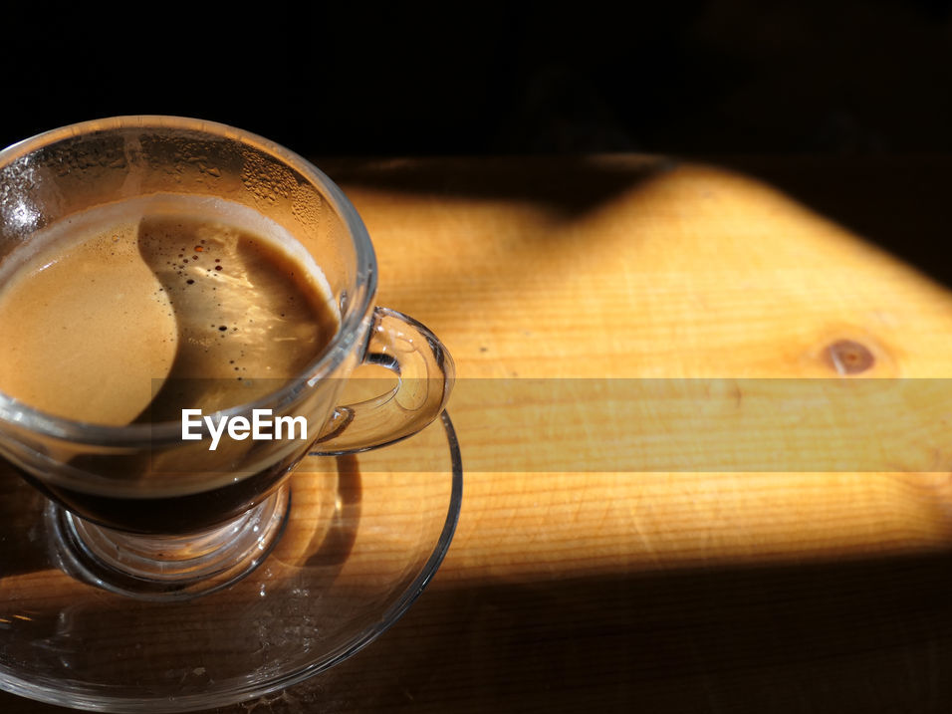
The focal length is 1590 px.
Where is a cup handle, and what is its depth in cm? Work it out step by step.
Position in the image: (402, 398)
Endpoints: (351, 453), (430, 332)
Size in pixels = sqrt((430 - 351)**2 + (453 - 332)**2) = 145 px
Actual size ~ 2.5 cm
Depth = focal length * actual size / size in pixels = 1590 * 2.5 / 145 = 27.4 cm
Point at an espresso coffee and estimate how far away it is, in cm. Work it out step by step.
Position in the image: (158, 348)
Endpoints: (0, 271), (319, 423)
Size in pixels = sqrt((319 - 0)**2 + (423 - 271)**2) = 353 px
Actual size ~ 5.9 cm
Depth = focal length * actual size / size in pixels = 1590 * 5.9 / 353 = 26.6 cm
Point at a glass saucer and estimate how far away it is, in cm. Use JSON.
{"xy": [132, 644], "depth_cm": 26.3}
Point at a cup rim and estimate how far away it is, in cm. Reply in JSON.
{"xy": [122, 432], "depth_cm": 22.3}
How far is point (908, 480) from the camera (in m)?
0.301
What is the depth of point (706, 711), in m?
0.267
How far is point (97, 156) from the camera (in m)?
0.267
